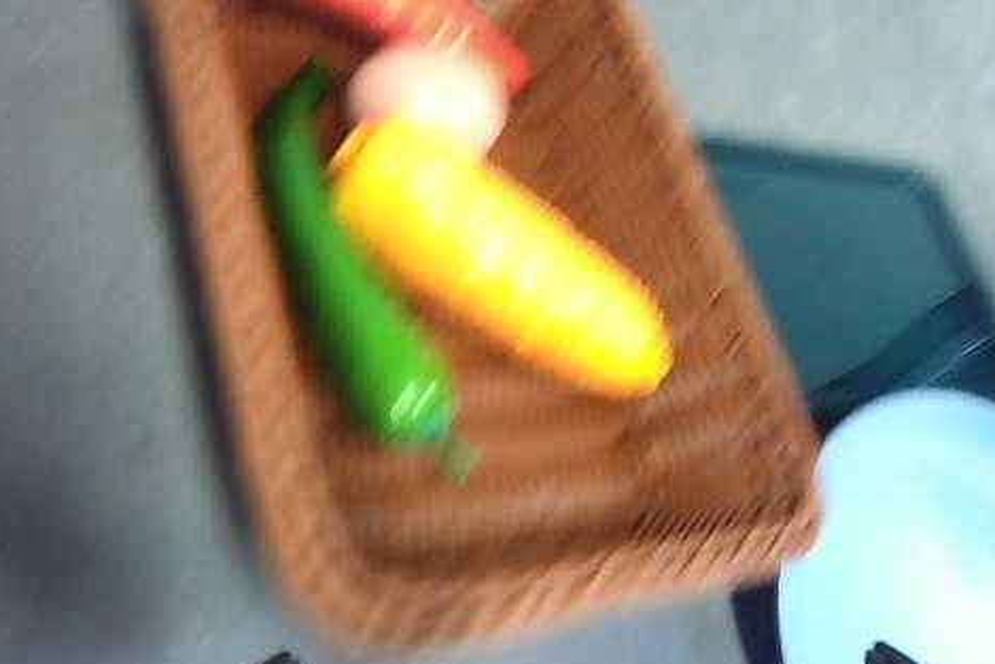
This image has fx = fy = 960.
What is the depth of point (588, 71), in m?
0.415
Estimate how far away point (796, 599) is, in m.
0.392
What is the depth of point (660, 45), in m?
0.525
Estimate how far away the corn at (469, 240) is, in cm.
33.8
